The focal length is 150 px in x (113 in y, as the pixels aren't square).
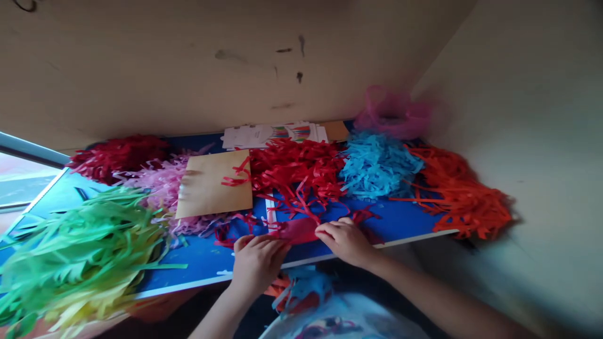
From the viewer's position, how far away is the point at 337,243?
29.0 cm

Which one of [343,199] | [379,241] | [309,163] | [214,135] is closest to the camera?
[379,241]

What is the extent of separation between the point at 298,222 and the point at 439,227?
0.348 meters

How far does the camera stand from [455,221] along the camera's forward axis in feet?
1.227

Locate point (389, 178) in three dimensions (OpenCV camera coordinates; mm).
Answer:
(212, 32, 375)

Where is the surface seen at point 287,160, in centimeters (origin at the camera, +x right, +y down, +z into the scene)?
(-5.5, -3.4, 45.1)

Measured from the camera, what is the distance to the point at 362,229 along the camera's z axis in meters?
0.353

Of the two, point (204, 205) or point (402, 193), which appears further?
point (402, 193)

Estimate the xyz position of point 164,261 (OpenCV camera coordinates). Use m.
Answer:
(-0.297, 0.259, 0.314)

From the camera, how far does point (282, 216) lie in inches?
14.95

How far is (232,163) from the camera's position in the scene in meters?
0.418

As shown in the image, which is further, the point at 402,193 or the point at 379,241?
the point at 402,193

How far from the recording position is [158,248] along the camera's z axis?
0.322 meters

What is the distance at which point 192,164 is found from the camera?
41.6cm

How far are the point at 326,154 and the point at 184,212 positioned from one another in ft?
1.354

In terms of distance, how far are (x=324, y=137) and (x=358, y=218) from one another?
1.184 feet

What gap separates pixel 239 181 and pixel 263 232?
0.575 ft

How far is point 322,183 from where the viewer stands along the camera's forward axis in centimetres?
40.8

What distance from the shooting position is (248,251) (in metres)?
0.274

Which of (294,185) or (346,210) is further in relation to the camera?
(294,185)

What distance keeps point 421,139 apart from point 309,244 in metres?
0.607

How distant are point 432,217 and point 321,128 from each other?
0.493 m

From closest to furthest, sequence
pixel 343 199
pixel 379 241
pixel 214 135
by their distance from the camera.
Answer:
pixel 379 241
pixel 343 199
pixel 214 135
